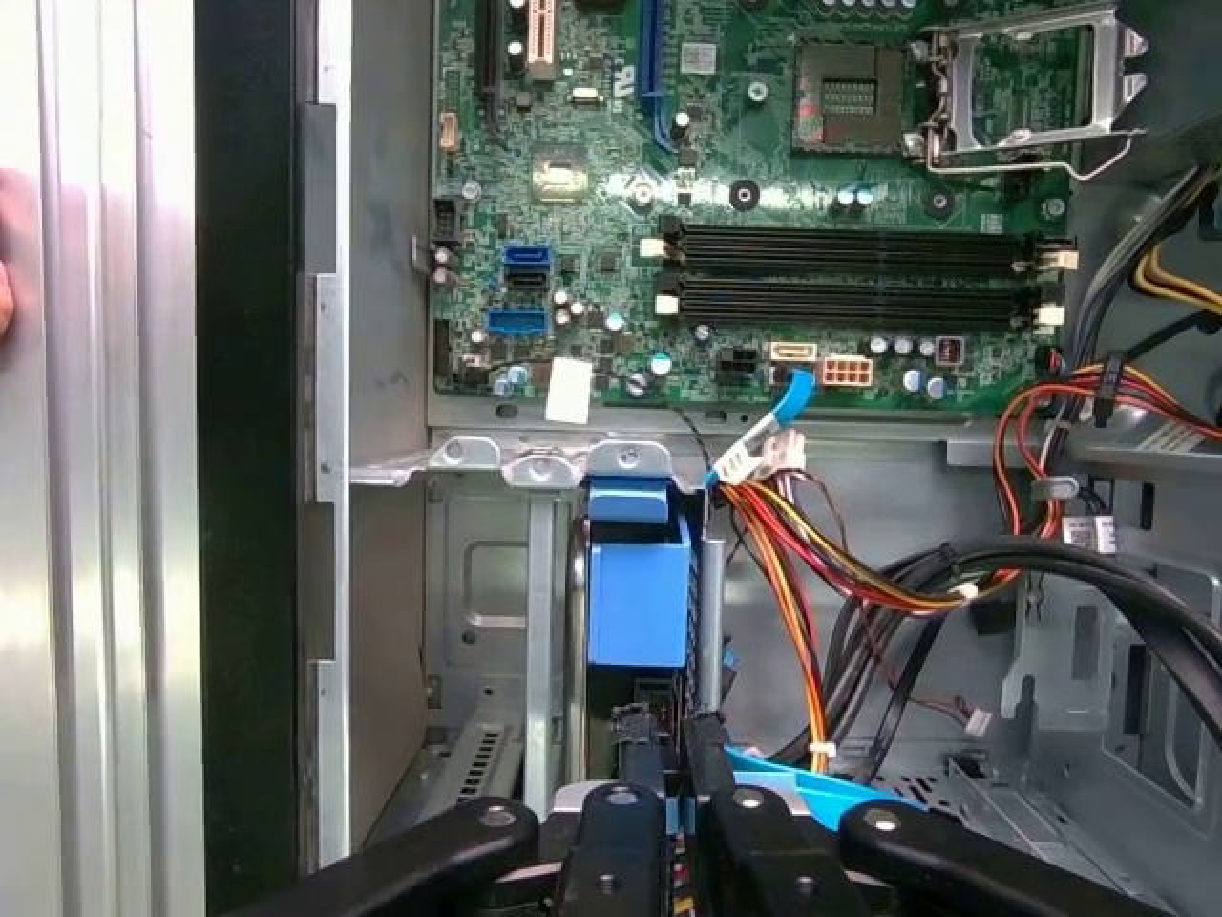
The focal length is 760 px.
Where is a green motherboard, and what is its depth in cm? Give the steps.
Position in the image: (684, 199)
Endpoints: (434, 206), (1068, 206)
Apparent size = 1068 - 434 = 634 px
Real size ≈ 24.4 cm
Depth = focal length × real size / apparent size = 760 × 24.4 / 634 = 29.2 cm
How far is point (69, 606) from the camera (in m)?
0.323
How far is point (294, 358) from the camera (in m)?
0.141
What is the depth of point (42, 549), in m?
0.322
